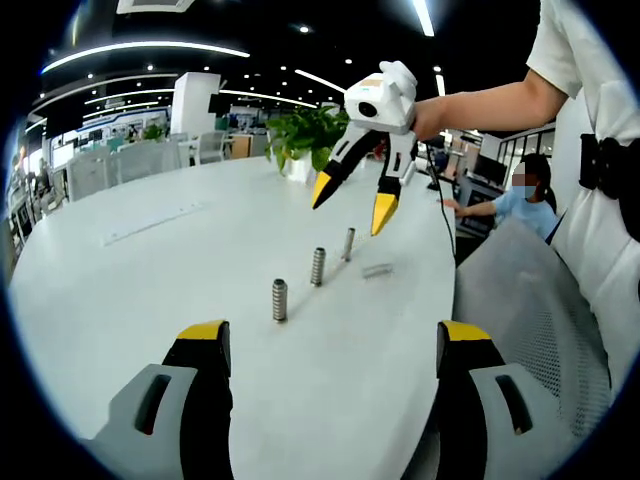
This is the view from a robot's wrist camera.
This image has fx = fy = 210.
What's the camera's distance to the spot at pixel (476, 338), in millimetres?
Roughly 77 mm from the viewpoint.

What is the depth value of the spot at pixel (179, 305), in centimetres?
It's about 20.7 cm away.

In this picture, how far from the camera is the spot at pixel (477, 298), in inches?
10.5 in from the camera.

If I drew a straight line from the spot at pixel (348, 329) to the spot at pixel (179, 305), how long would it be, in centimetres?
Approximately 21.3 cm.

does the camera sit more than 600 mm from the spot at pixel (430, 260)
no

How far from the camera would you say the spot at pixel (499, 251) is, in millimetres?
The spot at pixel (499, 251) sits about 276 mm away.

